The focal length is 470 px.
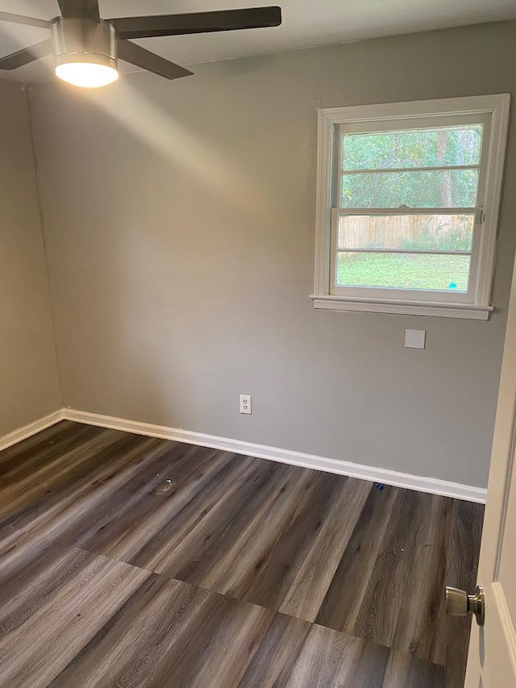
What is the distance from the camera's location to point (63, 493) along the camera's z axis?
2.78 meters

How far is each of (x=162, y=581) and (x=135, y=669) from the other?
1.41 feet

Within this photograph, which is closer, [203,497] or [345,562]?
[345,562]

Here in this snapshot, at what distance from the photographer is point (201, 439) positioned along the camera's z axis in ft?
10.9

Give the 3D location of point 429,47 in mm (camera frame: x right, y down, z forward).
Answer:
(830, -1433, 2287)

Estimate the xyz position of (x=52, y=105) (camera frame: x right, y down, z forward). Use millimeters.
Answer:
(-1371, -1595, 3156)

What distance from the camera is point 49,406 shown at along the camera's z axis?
12.1 ft

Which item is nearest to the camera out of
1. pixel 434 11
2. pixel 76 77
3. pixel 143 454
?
pixel 76 77

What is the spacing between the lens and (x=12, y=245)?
3232 millimetres

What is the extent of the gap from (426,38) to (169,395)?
2581 millimetres

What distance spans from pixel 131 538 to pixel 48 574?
1.32 ft

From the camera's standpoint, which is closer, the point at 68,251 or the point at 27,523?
the point at 27,523

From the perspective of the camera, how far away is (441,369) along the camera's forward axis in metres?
2.60

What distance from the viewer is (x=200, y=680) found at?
1648 mm

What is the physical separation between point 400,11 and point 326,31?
368 mm

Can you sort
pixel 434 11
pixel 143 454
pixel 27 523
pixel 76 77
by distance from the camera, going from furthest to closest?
pixel 143 454 → pixel 27 523 → pixel 434 11 → pixel 76 77

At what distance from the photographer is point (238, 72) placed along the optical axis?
2.66 m

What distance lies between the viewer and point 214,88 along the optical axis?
2.73 m

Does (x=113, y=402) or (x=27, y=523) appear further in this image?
(x=113, y=402)

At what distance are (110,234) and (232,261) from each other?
37.0 inches

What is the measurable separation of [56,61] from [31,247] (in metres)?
2.01

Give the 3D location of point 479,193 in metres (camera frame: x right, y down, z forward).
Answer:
(1.10, -0.75, 2.35)

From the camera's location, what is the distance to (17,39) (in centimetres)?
234
